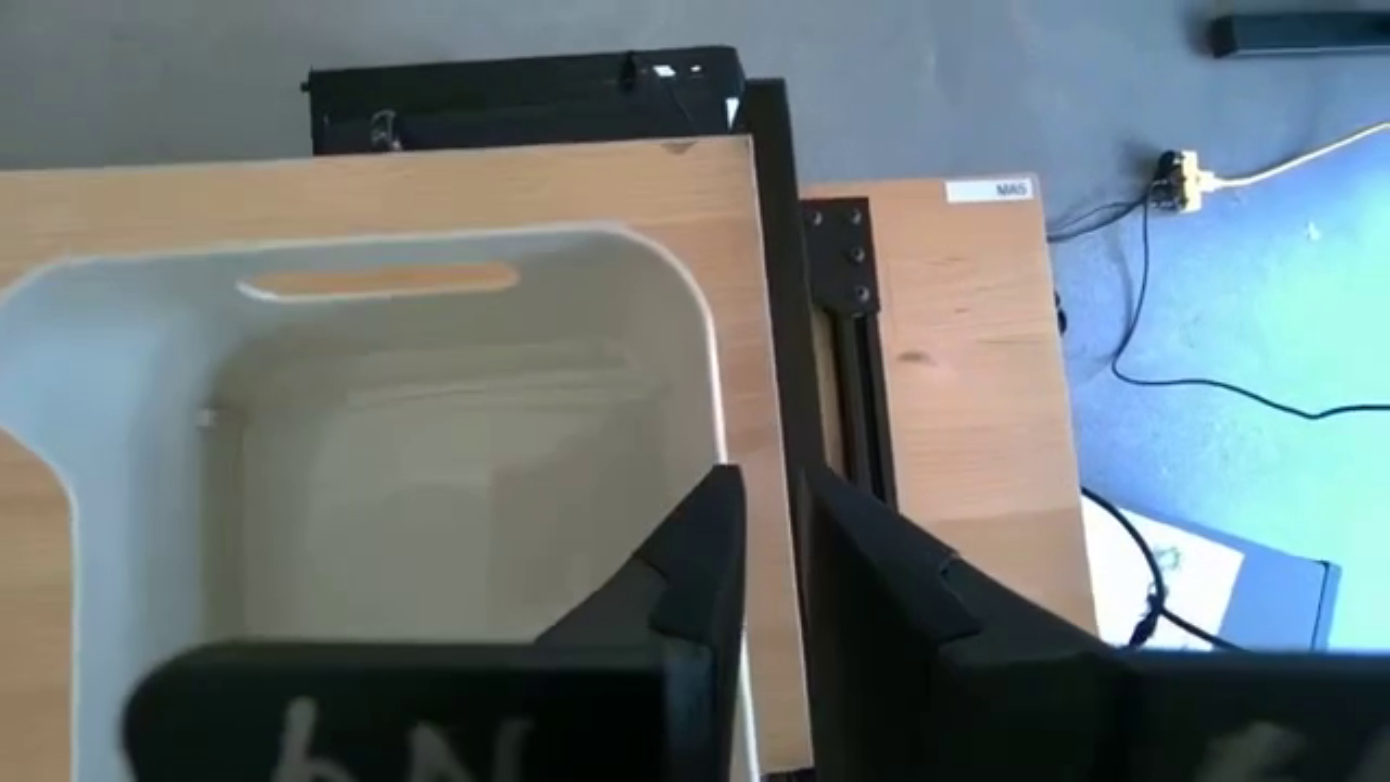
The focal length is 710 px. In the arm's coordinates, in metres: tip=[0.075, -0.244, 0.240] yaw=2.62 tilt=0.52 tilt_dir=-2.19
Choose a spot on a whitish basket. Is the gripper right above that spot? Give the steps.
Whitish basket: at (372, 459)
Where the gripper would land: (706, 505)
Error right in the picture ≈ -0.099 m
Error up in the picture ≈ 0.014 m
Picture right, in the arm's axes = (cos(yaw), sin(yaw)) = (cos(2.62), sin(2.62)) = (-0.867, 0.498)
Picture up, in the arm's axes = (-sin(yaw), cos(yaw)) = (-0.498, -0.867)
Move = error right × picture right + error up × picture up = -0.099 × (-0.867, 0.498) + 0.014 × (-0.498, -0.867) = (0.079, -0.061) m
Target = tip + move = (0.075, -0.244) + (0.079, -0.061) = (0.154, -0.305) m
Length of the move = √(0.079² + (-0.061)²) = 0.100 m
Lined up (within 0.02 m)? 0.100 ≥ 0.02, so no
